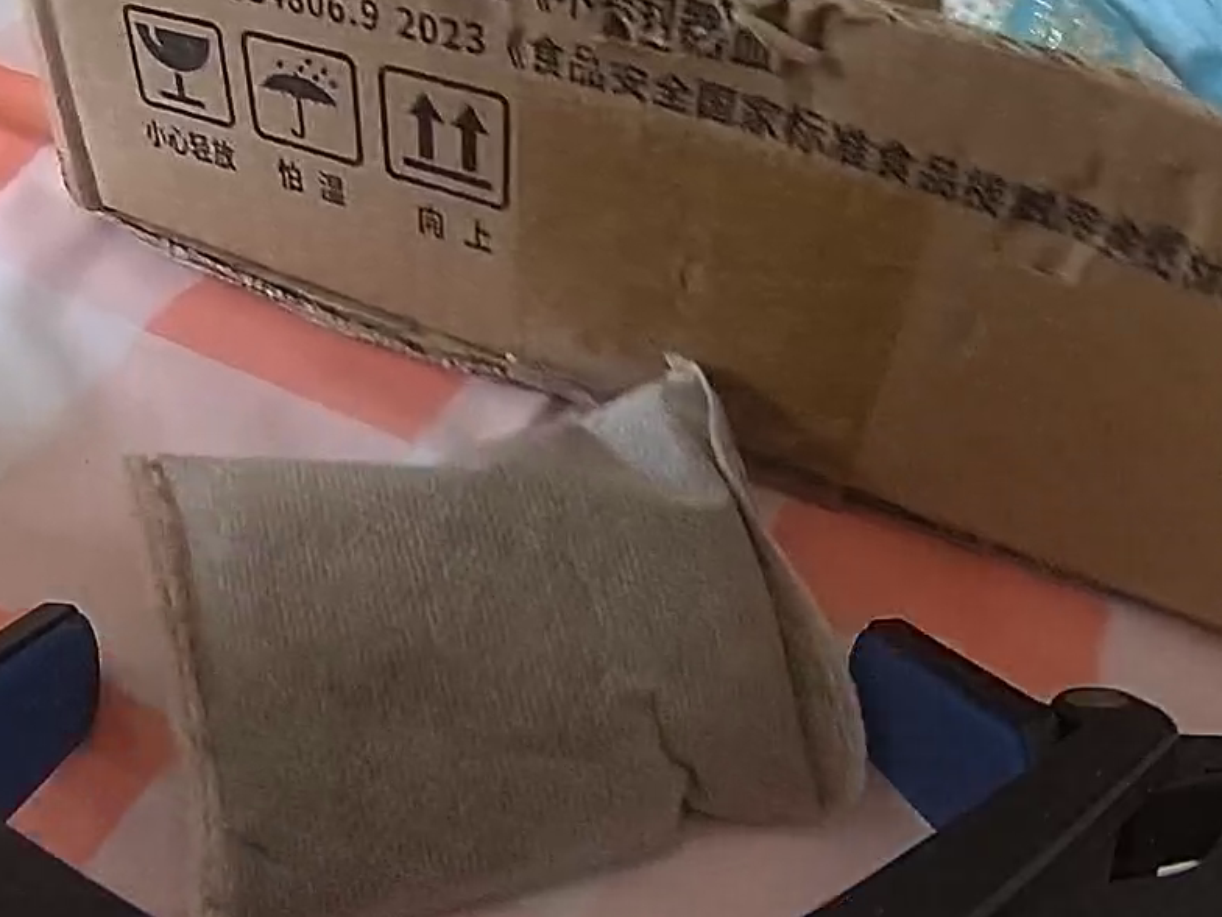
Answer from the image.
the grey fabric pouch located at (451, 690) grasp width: 5.3 cm
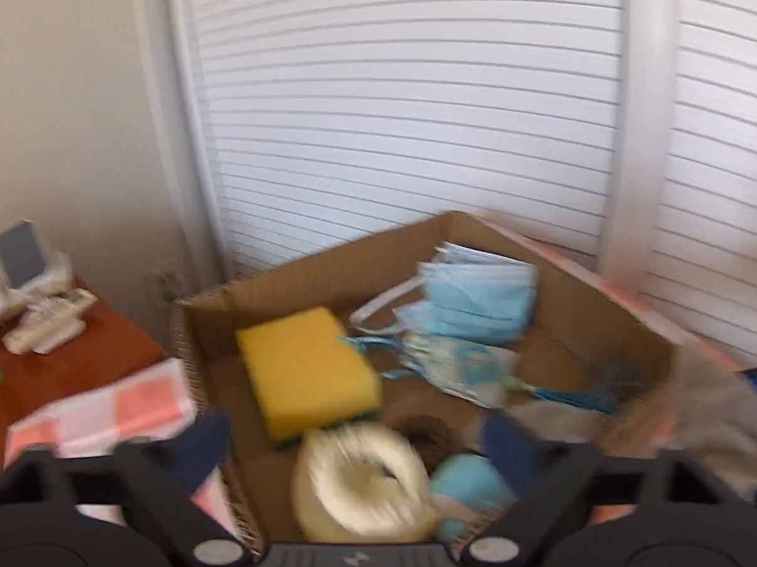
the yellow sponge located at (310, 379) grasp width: 6.8 cm
